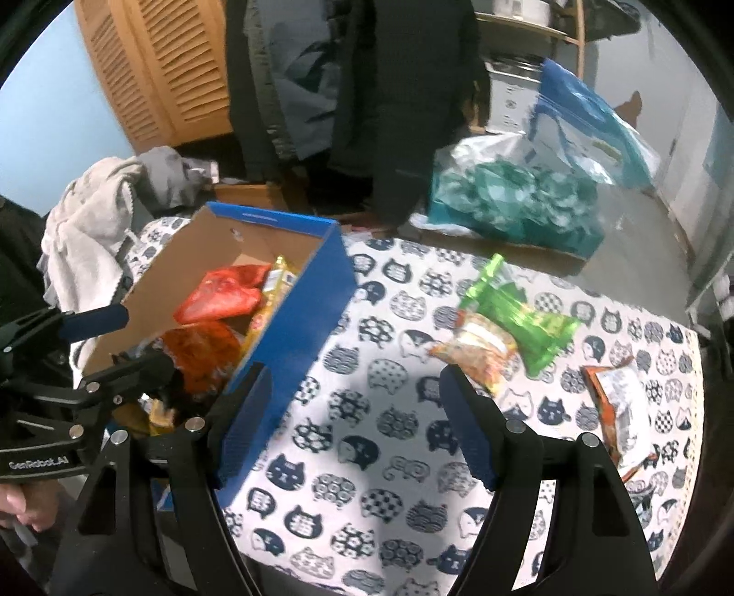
From the camera's point of view, which is nearer: the beige-orange packet located at 477,349 or the surface at 278,132?
the beige-orange packet located at 477,349
What is the depth value of the cat-print tablecloth located at 367,436? No need to be exact.
0.26 m
Which has the larger distance to the camera, the green packet located at 519,312 or the surface at 515,207?
the surface at 515,207
Say which is nearer to the lens: the surface at 477,185 or the red packet located at 220,294.
the red packet located at 220,294
Compute the depth of the surface at 173,386 in camera coordinates. No need to be exact.
0.20 m
Which is the more faraway one, the surface at 207,286 or the surface at 342,133?
the surface at 342,133
Estimate how far from the lens the surface at 208,188 is. No need to be exact.
0.88 m
